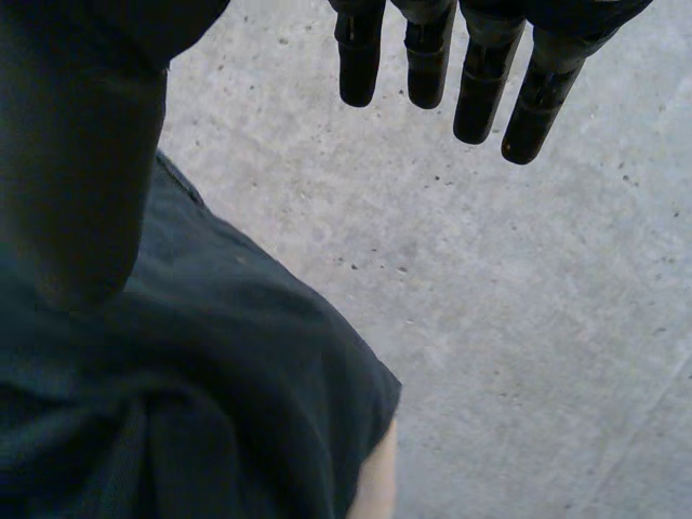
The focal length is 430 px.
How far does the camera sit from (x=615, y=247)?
2.120 feet

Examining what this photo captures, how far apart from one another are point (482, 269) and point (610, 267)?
19.9 centimetres

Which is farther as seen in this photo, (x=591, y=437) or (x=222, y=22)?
(x=591, y=437)

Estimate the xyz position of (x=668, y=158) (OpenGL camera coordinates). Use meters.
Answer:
(0.486, 0.145, -0.627)

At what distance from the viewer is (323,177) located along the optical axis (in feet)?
2.050

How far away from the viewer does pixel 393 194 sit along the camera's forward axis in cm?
63.0

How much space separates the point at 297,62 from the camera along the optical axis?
1.969 feet

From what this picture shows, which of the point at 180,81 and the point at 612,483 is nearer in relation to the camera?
the point at 180,81

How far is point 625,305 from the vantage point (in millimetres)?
660

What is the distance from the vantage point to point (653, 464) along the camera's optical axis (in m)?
0.702

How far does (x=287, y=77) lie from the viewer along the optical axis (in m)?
0.603

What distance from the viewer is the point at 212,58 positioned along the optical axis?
1.960 feet

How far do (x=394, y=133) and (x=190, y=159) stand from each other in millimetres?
297

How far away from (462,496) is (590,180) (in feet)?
1.800

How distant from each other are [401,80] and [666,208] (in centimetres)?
44.4

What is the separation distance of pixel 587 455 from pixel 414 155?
22.43 inches

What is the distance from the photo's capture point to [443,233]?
0.639m

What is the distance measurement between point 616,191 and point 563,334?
231 millimetres

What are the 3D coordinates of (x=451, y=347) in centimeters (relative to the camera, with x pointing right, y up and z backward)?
(17.1, -14.3, -66.6)

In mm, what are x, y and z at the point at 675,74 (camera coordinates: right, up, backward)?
(481, 263, -610)
